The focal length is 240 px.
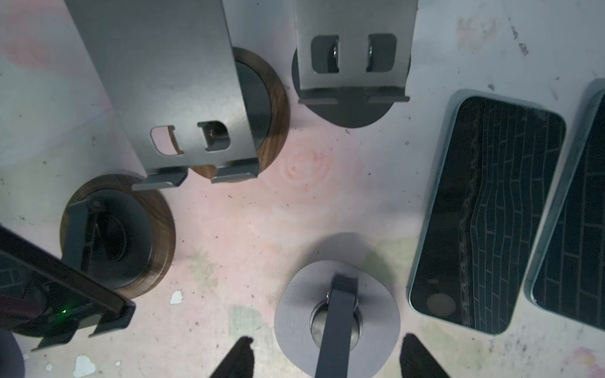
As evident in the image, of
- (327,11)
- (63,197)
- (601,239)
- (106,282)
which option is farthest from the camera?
(63,197)

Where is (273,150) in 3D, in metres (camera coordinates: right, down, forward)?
(-0.020, -0.026, 0.187)

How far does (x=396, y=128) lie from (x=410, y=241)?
78 mm

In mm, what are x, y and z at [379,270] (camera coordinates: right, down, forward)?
(58, 57, 175)

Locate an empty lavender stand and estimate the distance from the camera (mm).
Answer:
[297,319], 164 mm

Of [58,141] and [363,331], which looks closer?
[363,331]

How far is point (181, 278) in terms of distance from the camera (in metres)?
0.200

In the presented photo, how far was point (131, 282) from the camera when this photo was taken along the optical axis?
196 mm

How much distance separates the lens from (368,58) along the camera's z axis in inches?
5.15

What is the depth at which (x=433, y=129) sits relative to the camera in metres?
0.173

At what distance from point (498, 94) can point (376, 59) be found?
0.105 m

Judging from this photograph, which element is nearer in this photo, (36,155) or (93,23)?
(93,23)

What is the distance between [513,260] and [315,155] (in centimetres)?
15.4

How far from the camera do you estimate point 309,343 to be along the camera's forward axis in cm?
16.0

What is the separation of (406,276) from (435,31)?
167 millimetres

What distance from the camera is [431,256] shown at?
16.3 centimetres

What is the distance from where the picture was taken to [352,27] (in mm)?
124

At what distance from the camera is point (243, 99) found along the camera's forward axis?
0.438 ft
